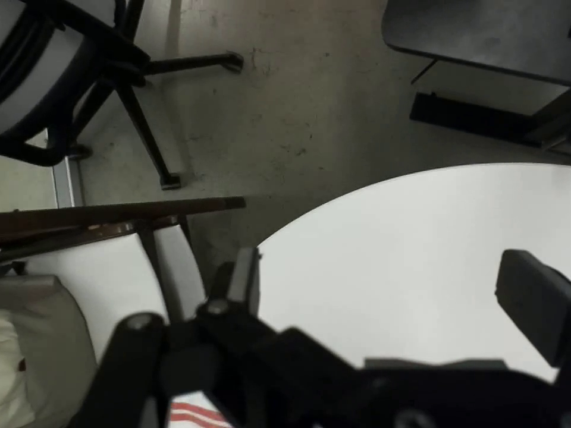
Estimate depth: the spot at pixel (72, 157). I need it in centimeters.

about 158.0 centimeters

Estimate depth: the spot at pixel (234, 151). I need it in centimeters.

about 141.8 centimeters

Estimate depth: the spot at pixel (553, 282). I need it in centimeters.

about 13.3 centimeters

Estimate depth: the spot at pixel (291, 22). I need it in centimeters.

about 133.9 centimeters

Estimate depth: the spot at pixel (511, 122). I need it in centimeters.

about 112.9 centimeters

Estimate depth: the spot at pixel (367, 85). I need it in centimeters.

about 127.8 centimeters

